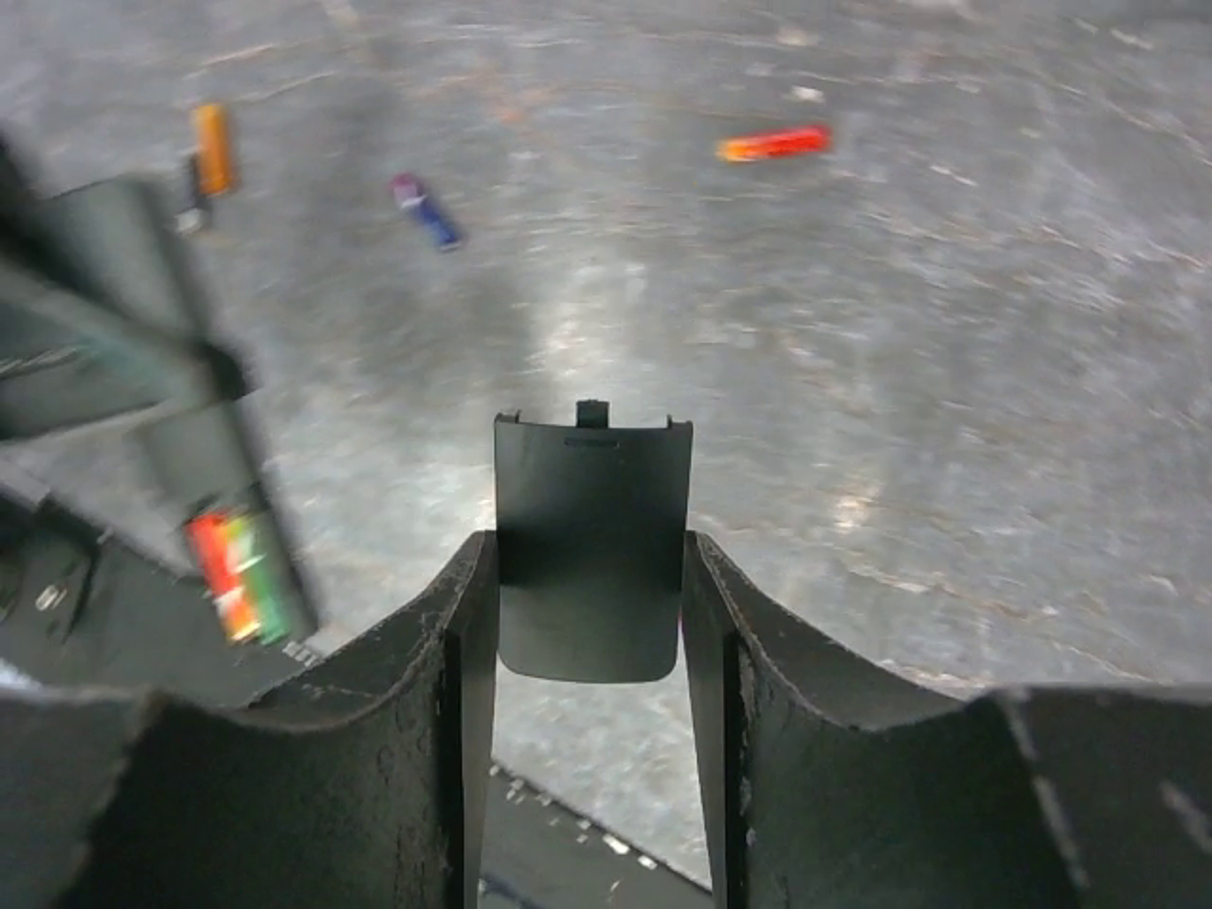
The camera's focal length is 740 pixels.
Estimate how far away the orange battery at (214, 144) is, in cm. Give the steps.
True size ≈ 4.8 cm
Edge pixels: (210, 104), (219, 194)
Apparent size = sqrt((219 - 210)^2 + (194 - 104)^2) = 90 px
Distance = focal length * true size / apparent size = 740 * 4.8 / 90 = 39.5 cm
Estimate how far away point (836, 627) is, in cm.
33.2
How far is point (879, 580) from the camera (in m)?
0.33
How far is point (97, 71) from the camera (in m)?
0.40
